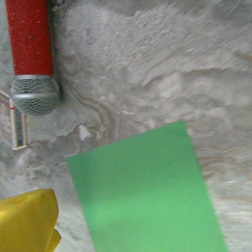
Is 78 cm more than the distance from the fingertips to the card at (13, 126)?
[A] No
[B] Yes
B
